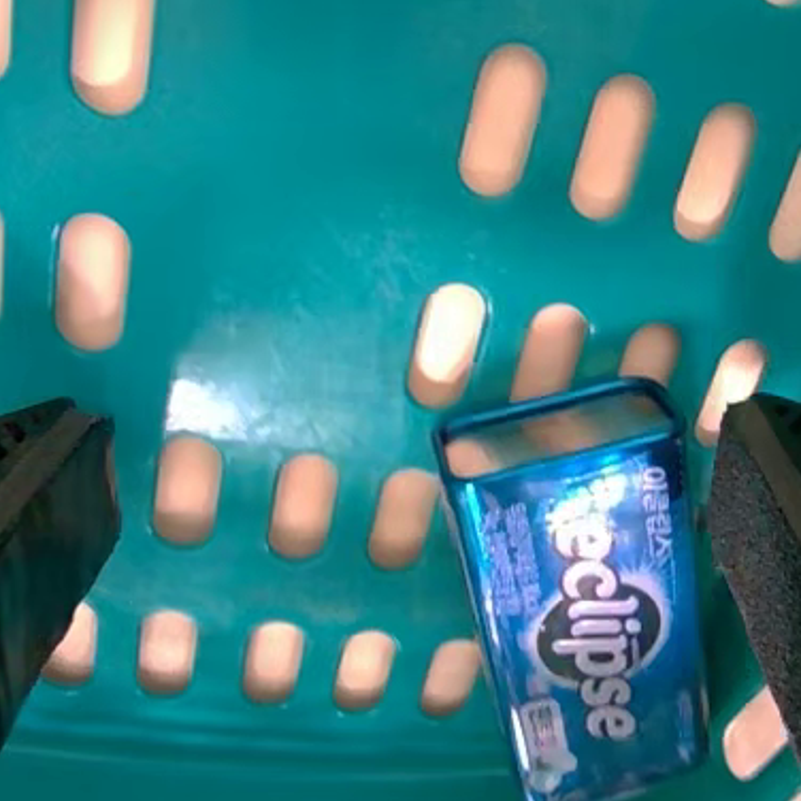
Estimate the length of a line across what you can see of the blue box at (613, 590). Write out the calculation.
True size ≈ 3.7 cm
Endpoints: (480, 622), (693, 571)
Apparent size = √((693 − 480)² + (622 − 571)²) = 219 px
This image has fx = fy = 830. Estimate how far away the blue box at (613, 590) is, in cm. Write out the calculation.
Depth = focal length × true size / apparent size = 830 × 3.7 / 219 = 14.0 cm
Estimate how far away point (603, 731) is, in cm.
14.8
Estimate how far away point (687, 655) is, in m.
0.145
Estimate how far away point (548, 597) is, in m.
0.136
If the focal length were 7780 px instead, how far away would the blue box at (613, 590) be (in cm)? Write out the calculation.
Depth = focal length × true size / apparent size = 7780 × 3.7 / 219 = 131.4 cm
